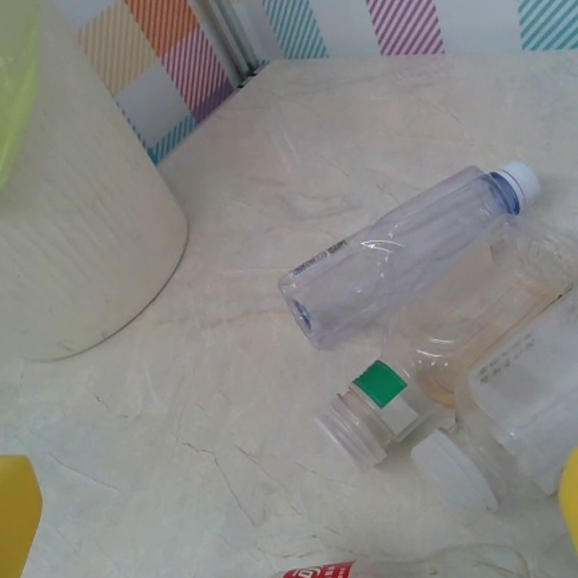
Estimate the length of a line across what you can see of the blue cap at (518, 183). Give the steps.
Real size ≈ 3.1 cm
Opposite edges: (507, 164), (530, 203)
Size in the image = sqrt((530 - 507)^2 + (203 - 164)^2) = 45 px
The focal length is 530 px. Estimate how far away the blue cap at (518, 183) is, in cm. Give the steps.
Depth = focal length * real size / size in the image = 530 * 3.1 / 45 = 36.5 cm
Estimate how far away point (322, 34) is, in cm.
67.8
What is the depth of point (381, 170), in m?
0.472
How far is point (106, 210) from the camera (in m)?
0.421
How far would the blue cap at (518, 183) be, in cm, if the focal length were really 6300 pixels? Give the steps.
Depth = focal length * real size / size in the image = 6300 * 3.1 / 45 = 434.0 cm
